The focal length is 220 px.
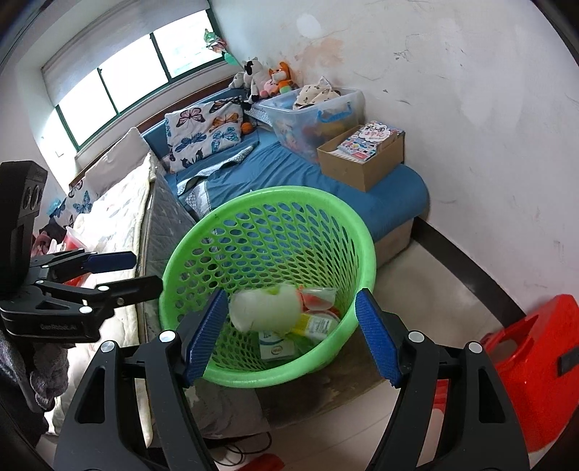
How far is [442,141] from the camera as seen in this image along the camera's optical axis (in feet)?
1.770

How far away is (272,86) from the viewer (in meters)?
1.179

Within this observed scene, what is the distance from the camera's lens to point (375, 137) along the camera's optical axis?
71.9 centimetres

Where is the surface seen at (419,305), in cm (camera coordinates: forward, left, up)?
(72.0, -49.2, -27.4)

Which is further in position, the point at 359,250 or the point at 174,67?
the point at 174,67

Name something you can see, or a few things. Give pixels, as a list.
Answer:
- red stool [535,351]

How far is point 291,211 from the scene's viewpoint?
33.6 centimetres

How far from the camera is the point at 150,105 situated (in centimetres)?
168.1

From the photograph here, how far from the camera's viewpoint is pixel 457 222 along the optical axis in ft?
2.063

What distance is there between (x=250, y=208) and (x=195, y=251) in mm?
110

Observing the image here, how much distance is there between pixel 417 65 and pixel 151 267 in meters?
0.819

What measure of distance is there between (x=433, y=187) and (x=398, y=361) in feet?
2.635

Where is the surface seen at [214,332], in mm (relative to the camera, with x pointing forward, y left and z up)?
(92, 35, -46)

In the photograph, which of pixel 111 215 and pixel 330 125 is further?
pixel 330 125

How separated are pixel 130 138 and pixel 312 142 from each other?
1.390 meters

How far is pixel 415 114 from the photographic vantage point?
574mm

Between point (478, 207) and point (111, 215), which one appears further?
point (478, 207)

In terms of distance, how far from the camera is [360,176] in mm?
661
